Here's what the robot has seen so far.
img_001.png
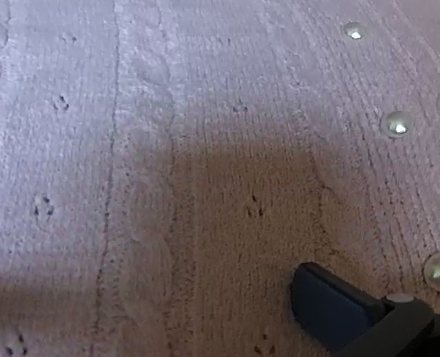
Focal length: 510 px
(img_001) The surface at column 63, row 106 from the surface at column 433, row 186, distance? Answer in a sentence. It comes to 5.8 inches.
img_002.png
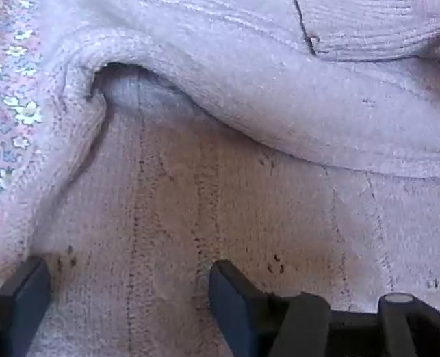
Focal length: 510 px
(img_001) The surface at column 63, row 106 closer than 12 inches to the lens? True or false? true
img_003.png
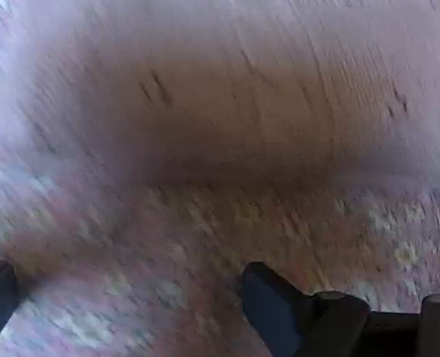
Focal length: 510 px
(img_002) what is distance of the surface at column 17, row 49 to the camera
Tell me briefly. Looks like 7.9 inches.
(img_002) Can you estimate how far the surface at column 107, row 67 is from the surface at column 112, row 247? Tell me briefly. Somewhere around 3.2 inches.
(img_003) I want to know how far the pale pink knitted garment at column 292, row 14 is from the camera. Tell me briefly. Roughly 8.1 inches from the viewpoint.
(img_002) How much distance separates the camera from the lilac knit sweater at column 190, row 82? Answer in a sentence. It's about 7.7 inches away.
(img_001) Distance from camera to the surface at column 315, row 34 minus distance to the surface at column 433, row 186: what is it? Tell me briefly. by 2.3 inches
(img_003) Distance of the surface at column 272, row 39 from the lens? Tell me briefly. 7.6 inches.
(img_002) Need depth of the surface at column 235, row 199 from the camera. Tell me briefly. Around 7.3 inches.
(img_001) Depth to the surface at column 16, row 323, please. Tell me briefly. About 5.0 inches from the camera.
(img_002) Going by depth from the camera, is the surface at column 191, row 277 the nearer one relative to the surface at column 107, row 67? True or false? true
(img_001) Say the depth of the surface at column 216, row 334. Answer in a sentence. It's 5.4 inches away.
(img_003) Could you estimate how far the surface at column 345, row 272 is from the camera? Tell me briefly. Roughly 5.8 inches.
